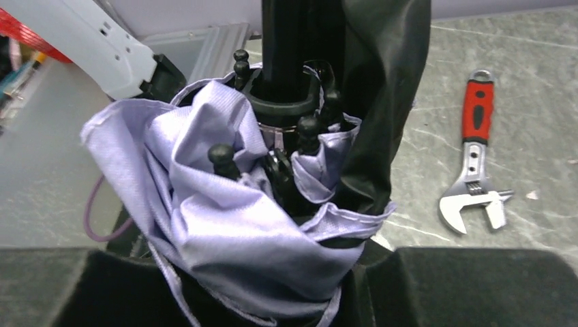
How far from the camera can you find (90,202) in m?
0.480

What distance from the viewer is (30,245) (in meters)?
0.465

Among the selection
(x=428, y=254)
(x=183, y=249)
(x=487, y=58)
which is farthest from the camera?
(x=487, y=58)

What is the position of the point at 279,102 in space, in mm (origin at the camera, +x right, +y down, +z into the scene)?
(-4, -16, 78)

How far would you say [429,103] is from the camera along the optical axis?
1.435ft

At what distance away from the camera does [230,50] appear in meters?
0.592

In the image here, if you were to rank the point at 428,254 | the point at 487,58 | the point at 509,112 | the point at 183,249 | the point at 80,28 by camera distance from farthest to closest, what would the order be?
the point at 487,58, the point at 509,112, the point at 80,28, the point at 183,249, the point at 428,254

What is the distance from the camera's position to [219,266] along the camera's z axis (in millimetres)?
59

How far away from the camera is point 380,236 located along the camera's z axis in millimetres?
361

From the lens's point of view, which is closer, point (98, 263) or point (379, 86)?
point (98, 263)

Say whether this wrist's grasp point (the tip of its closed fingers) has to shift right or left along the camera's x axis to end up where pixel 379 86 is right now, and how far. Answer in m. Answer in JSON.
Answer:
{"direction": "right", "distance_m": 0.025}

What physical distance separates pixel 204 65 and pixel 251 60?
0.097 metres

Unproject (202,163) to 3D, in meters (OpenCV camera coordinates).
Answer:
(-0.020, 0.000, 0.066)

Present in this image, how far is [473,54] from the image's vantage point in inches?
18.23

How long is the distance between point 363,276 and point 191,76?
0.601 meters

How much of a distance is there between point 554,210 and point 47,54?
98.3 centimetres

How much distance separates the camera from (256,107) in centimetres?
7.5

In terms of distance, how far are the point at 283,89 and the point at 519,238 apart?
37.1cm

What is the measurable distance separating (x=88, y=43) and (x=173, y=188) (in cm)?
33.8

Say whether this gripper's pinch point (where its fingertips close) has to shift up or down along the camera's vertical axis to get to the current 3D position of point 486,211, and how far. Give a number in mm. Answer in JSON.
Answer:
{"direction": "down", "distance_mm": 39}

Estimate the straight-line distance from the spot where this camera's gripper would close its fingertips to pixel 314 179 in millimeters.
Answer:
80

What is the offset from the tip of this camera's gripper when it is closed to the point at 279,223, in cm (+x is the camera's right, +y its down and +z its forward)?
(0.3, -0.6, -8.9)

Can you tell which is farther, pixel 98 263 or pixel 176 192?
pixel 176 192

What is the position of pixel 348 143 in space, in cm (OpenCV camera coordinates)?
(1.3, -0.5, 7.4)

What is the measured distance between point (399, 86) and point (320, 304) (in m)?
0.054

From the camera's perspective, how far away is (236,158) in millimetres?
67

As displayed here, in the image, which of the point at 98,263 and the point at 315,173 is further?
the point at 315,173
